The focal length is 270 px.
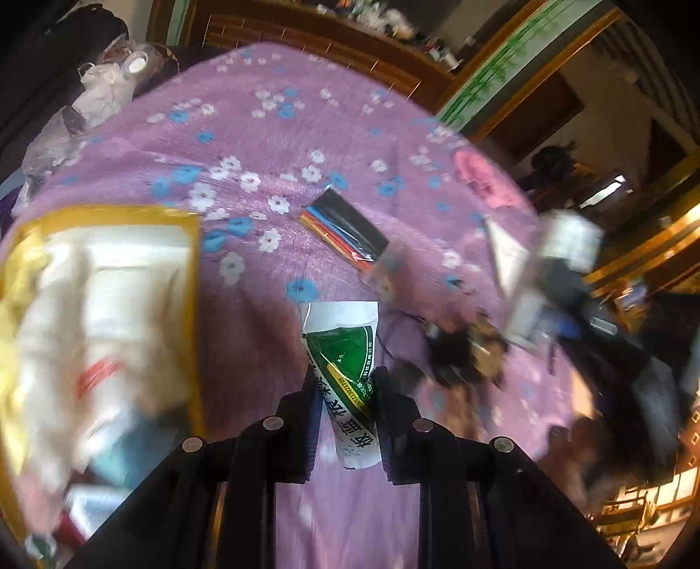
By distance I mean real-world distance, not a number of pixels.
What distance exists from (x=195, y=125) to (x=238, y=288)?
8.55 inches

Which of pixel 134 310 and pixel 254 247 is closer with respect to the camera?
pixel 134 310

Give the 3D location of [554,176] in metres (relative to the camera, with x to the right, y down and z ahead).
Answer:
(2.342, -1.406, 2.089)

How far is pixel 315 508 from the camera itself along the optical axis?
0.154 m

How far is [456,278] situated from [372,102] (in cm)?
38.6

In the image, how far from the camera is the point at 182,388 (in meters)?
0.143

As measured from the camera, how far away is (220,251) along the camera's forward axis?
198 millimetres

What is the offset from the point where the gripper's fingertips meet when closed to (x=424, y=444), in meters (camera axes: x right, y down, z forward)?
(0.024, 0.008, -0.060)

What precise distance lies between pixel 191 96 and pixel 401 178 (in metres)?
0.324

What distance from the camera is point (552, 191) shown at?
2.284 metres

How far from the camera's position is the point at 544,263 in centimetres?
10.2

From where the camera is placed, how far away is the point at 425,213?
0.336 meters

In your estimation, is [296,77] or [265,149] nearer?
[265,149]

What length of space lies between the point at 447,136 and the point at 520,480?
0.665 meters

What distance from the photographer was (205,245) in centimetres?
19.4

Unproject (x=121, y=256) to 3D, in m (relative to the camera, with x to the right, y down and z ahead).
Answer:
(-0.174, -0.035, 0.153)

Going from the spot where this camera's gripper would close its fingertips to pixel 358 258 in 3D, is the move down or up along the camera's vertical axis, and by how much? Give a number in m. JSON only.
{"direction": "up", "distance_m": 0.074}

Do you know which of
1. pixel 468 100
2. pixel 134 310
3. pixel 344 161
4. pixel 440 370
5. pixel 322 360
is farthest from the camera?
pixel 468 100

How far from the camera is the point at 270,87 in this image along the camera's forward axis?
31.3cm

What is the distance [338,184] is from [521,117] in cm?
449.7

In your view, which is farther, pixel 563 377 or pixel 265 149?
pixel 563 377

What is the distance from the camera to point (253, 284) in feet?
0.662

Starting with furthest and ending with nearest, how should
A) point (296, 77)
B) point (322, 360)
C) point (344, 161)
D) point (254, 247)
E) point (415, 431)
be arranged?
point (296, 77)
point (344, 161)
point (254, 247)
point (322, 360)
point (415, 431)

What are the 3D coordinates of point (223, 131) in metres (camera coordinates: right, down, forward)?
(-0.142, -0.198, 0.243)

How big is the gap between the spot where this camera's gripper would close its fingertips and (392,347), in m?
0.116

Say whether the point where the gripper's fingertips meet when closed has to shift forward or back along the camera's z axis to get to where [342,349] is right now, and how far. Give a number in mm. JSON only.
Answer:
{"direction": "back", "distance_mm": 23}

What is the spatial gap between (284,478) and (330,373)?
1.90 inches
